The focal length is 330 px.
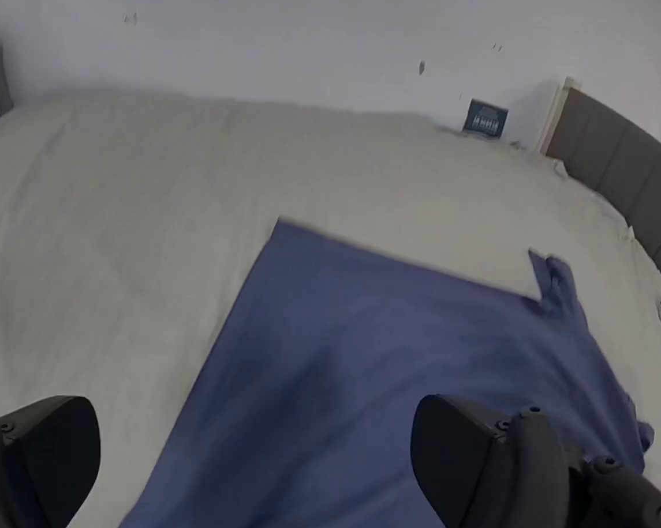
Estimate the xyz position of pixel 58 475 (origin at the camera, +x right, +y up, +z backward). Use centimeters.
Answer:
(-6.4, -5.7, -5.1)

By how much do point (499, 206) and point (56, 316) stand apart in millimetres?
774

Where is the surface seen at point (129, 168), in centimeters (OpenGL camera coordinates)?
(-35.2, 17.2, -48.5)

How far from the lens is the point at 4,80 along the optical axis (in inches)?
27.46

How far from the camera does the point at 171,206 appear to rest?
17.06 inches

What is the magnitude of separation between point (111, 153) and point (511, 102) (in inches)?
51.53

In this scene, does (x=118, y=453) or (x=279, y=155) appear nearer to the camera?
(x=118, y=453)

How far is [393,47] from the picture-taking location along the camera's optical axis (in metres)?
0.902

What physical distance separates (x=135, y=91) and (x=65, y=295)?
0.950m

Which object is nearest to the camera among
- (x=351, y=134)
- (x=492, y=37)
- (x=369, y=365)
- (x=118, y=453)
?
(x=118, y=453)

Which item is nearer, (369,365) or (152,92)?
(369,365)

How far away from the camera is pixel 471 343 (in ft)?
1.242

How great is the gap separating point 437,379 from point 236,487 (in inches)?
8.90

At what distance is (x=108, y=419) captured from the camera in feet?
0.717

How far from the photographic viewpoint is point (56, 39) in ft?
2.214

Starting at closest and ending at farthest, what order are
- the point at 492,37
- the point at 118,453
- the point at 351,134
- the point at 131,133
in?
the point at 118,453 < the point at 131,133 < the point at 351,134 < the point at 492,37

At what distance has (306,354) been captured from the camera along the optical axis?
322 mm

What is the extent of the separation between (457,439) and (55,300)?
0.395m

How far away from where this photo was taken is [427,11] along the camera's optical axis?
823mm

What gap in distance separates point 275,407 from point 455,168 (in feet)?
2.221

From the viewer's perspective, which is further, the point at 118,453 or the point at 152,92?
the point at 152,92

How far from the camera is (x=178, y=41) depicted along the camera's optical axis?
80.1 cm

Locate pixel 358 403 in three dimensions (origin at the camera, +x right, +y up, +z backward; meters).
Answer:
(0.031, -0.132, -0.298)
